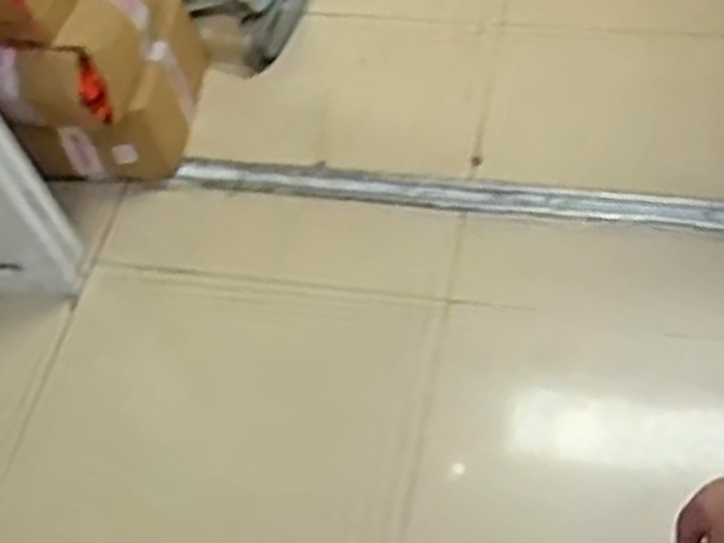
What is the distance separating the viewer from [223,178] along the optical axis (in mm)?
1846

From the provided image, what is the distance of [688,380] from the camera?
162.0cm

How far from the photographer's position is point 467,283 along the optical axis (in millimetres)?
1675

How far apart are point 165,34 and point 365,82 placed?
15.13 inches

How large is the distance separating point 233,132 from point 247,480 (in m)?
0.672

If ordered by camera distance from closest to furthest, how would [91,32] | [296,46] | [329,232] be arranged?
[91,32] < [329,232] < [296,46]

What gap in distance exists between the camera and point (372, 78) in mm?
1995

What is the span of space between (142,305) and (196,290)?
9.2 cm

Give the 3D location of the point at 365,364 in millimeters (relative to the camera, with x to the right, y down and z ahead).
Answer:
(6, 144, 1665)

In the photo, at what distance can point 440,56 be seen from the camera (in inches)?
78.60

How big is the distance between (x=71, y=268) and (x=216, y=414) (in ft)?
1.132

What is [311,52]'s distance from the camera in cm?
197.3

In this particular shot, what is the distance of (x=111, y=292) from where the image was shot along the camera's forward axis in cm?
175.4

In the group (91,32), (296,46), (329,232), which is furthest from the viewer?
(296,46)

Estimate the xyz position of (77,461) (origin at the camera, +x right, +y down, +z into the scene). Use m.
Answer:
(-0.440, 0.293, 1.672)

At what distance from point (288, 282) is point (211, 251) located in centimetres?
14.8

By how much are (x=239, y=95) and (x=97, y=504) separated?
78.0 cm

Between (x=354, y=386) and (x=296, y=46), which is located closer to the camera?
(x=354, y=386)

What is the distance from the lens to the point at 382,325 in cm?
166.5

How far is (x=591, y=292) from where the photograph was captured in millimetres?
1653

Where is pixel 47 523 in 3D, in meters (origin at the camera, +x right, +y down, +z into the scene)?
(-0.471, 0.377, 1.630)

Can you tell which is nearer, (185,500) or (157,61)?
(185,500)

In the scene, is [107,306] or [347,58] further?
[347,58]
